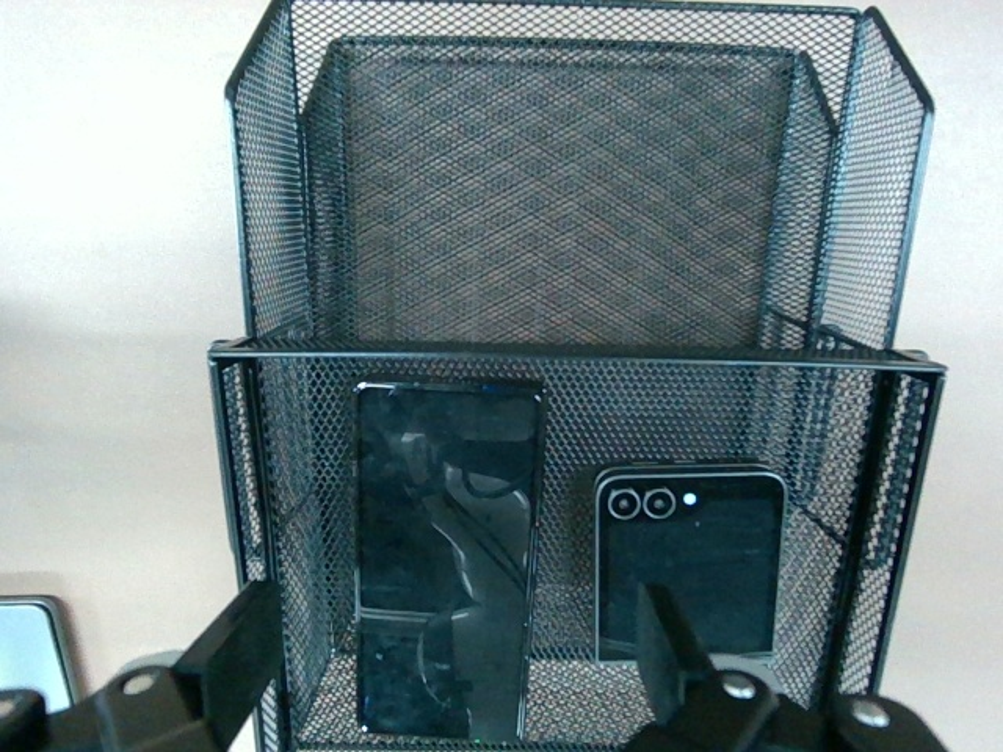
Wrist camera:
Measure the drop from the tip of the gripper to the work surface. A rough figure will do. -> 21cm
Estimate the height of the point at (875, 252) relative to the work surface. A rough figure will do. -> 11cm
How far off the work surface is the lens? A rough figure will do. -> 35cm
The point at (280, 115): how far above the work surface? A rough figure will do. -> 9cm
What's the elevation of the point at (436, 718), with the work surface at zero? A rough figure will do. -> 13cm
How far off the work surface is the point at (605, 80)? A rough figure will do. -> 0cm
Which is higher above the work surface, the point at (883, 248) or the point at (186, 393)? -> The point at (883, 248)
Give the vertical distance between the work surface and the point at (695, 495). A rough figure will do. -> 14cm
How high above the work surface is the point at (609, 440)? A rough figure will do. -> 12cm
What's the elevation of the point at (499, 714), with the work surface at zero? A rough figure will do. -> 13cm
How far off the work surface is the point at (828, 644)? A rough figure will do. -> 13cm
